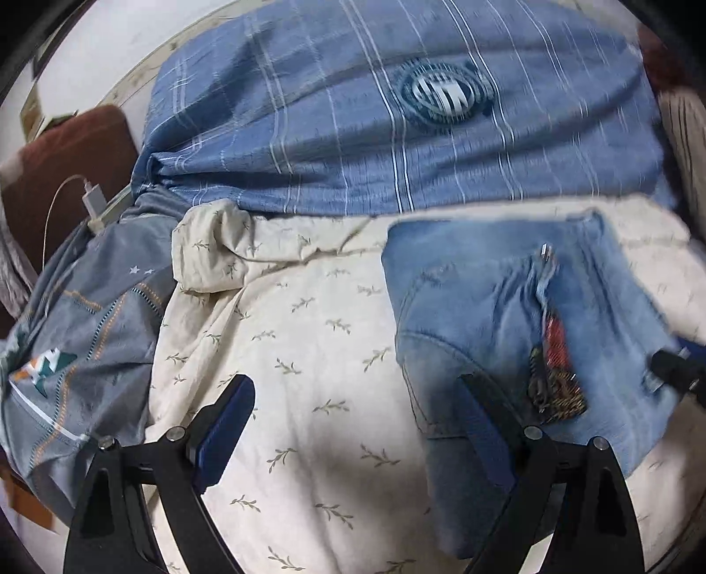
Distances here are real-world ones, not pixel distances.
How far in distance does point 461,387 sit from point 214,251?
0.913ft

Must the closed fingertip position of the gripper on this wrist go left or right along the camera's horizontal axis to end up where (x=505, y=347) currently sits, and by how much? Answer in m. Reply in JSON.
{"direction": "right", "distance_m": 0.080}

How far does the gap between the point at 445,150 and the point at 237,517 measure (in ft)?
1.44

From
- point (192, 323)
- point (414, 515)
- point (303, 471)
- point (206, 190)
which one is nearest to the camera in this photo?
point (414, 515)

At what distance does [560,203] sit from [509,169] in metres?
0.09

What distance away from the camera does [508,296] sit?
143 mm

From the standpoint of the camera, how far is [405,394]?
0.573ft

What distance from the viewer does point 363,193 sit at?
1.118 feet

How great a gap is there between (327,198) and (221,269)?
169 millimetres

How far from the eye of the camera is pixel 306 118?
30.7 cm

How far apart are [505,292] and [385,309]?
0.11 meters

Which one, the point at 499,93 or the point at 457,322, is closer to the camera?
the point at 457,322

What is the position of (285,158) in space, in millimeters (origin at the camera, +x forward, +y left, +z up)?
(310, 87, 189)

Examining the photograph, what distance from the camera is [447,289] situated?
16.8 centimetres

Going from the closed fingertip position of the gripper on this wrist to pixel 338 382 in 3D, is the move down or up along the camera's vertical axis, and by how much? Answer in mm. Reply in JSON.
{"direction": "down", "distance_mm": 23}

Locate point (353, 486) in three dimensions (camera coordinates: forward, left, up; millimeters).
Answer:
(138, -1, -111)

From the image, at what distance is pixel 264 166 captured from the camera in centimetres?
31.4

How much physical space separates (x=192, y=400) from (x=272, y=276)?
0.537 ft

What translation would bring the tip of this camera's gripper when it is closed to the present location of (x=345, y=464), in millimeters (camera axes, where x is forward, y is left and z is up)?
(18, 4, -66)

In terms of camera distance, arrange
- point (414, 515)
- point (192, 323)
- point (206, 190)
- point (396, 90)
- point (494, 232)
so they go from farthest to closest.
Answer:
1. point (206, 190)
2. point (396, 90)
3. point (192, 323)
4. point (494, 232)
5. point (414, 515)

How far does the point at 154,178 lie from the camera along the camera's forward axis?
34.6 cm

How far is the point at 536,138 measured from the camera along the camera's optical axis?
0.864ft

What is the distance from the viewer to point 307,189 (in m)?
0.35

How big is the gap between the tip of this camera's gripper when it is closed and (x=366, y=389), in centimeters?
6.0

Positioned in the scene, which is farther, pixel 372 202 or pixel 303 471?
pixel 372 202

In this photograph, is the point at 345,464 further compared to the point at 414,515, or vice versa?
the point at 345,464

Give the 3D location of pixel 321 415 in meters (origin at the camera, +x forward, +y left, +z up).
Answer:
(0.177, 0.021, -0.077)
